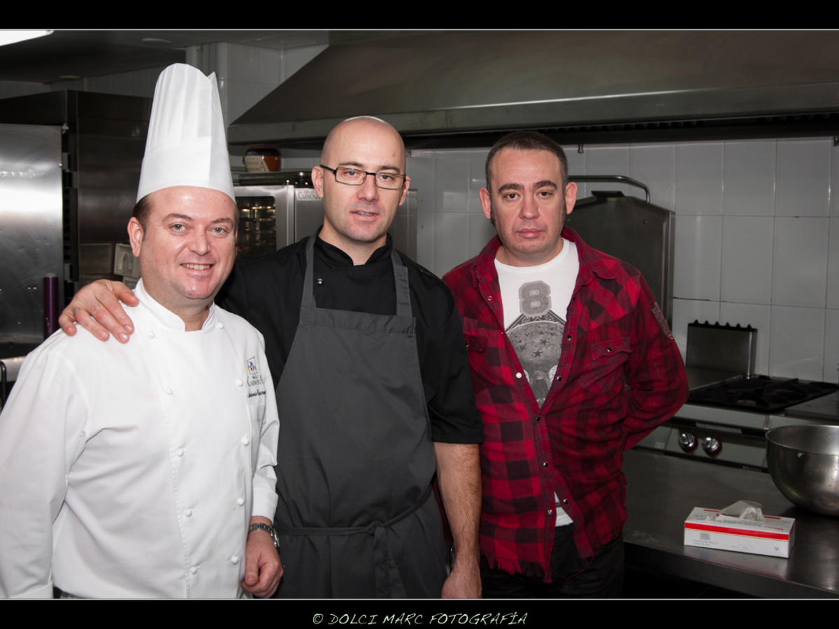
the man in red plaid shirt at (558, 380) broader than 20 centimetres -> Yes
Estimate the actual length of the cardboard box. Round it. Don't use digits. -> Nineteen centimetres
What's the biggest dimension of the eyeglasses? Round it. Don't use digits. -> Fifteen centimetres
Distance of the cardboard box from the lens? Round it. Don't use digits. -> One hundred eighty-nine centimetres
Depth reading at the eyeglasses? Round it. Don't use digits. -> One hundred eighty-seven centimetres
